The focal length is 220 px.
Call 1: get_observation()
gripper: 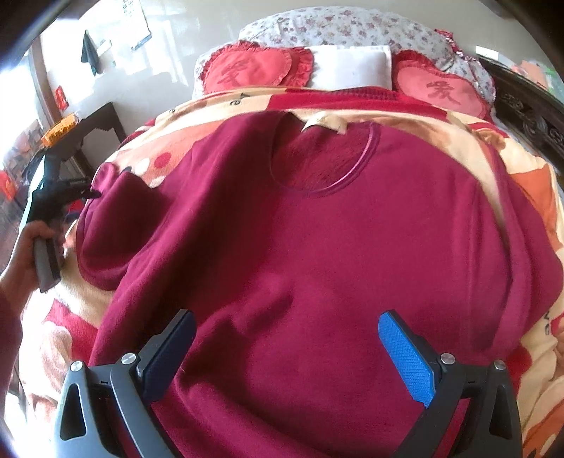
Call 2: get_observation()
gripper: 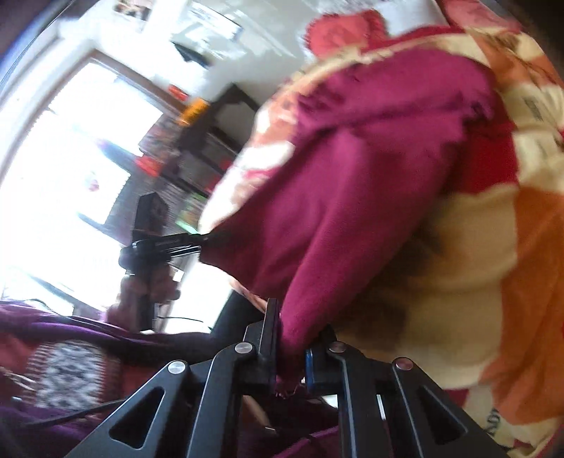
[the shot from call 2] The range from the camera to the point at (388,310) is sixteen centimetres.
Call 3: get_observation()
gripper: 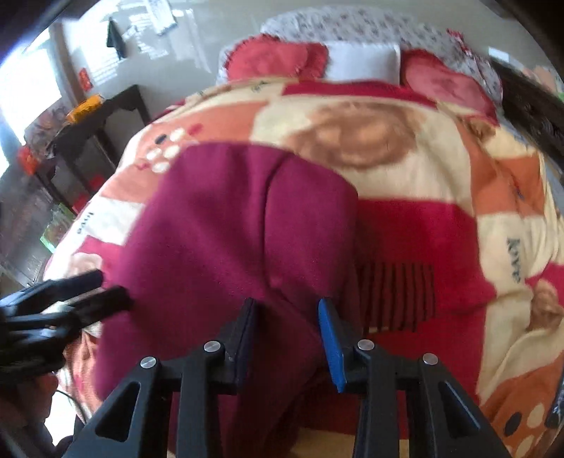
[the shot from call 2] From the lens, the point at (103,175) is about one hundred fifty-seven centimetres away.
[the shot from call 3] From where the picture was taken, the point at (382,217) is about nineteen centimetres away.
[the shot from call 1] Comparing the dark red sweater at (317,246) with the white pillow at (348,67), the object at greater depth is the white pillow.
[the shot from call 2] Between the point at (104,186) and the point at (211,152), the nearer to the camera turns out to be the point at (104,186).
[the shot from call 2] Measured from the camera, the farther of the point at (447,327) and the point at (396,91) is the point at (396,91).
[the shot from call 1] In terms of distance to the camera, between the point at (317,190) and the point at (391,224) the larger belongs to the point at (317,190).
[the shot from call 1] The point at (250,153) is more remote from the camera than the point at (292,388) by seven centimetres.
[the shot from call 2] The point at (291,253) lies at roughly twenty-three centimetres from the camera.
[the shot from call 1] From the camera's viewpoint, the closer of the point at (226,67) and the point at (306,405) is the point at (306,405).
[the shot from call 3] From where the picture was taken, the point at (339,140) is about twenty-four centimetres away.
